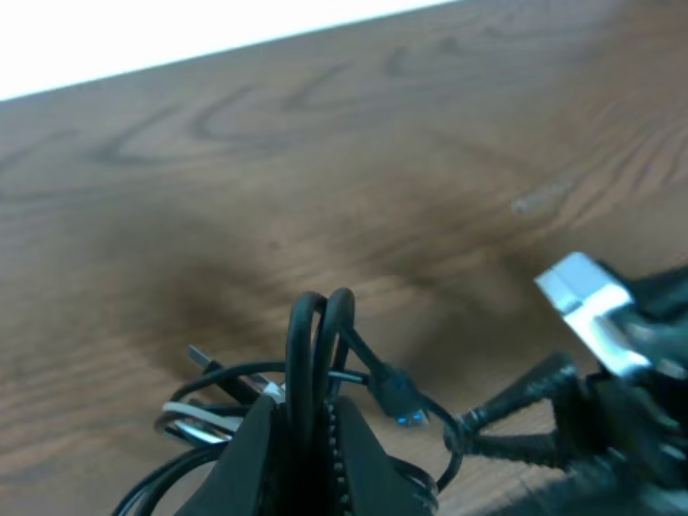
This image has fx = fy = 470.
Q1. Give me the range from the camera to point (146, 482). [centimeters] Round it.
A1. Around 29 cm.

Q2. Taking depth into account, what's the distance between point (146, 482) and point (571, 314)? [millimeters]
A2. It comes to 270 mm.

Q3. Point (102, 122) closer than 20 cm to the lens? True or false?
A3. False.

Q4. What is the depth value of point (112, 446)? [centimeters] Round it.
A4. Around 31 cm.

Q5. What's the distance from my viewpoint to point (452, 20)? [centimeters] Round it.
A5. It's 62 cm away.

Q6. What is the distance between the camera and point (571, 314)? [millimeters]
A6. 189 mm.

